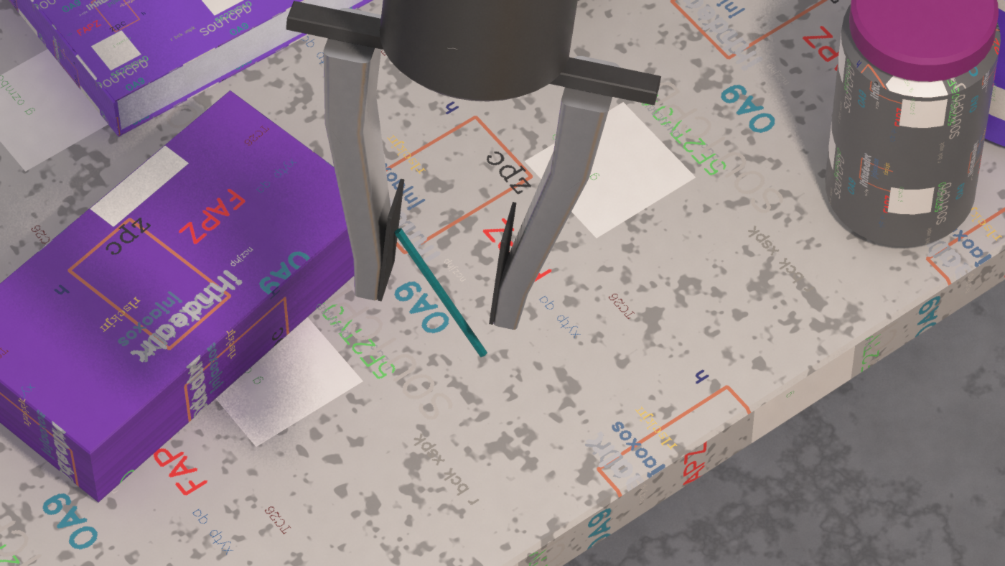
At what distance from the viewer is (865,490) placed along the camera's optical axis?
2583mm

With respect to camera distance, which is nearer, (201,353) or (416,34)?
(416,34)

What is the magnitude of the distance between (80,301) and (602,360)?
224 millimetres

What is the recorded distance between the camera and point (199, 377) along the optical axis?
159.3 centimetres

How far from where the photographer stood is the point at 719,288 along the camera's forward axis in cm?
165.0

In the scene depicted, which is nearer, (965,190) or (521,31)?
(521,31)

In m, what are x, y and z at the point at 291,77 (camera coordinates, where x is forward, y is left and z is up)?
(1.718, 0.096, 0.093)

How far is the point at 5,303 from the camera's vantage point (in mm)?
1599

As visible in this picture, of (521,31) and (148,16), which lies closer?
(521,31)

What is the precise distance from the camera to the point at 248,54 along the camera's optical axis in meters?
1.72

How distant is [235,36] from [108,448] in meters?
0.23

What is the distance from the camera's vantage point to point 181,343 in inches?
62.49

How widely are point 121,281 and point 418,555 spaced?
173mm

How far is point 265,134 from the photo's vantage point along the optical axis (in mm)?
1650

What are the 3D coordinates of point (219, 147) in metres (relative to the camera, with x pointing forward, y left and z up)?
(1.646, 0.123, 0.059)

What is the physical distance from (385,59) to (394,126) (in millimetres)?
38

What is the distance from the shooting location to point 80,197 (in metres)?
1.68
